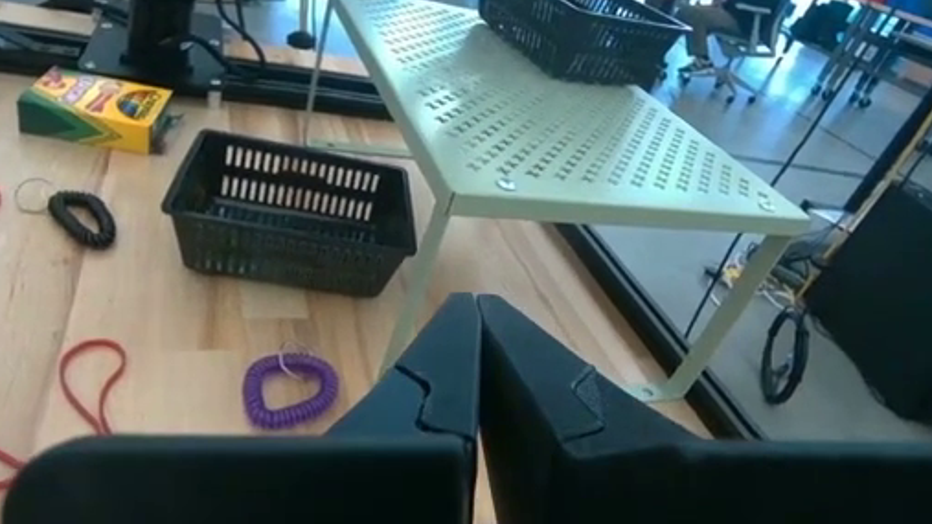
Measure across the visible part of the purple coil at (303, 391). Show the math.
Physical size ≈ 5.0 cm
Endpoints: (243, 391), (337, 391)
Size in pixels = 337 - 243 = 94 px
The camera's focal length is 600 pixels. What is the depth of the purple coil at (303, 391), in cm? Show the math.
Distance from the camera = focal length × physical size / size in pixels = 600 × 5.0 / 94 = 31.9 cm
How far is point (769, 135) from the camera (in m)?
4.10
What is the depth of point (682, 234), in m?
2.62
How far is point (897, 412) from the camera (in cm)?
190.2
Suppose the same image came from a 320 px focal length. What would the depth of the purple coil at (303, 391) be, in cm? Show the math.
Distance from the camera = focal length × physical size / size in pixels = 320 × 5.0 / 94 = 17.0 cm
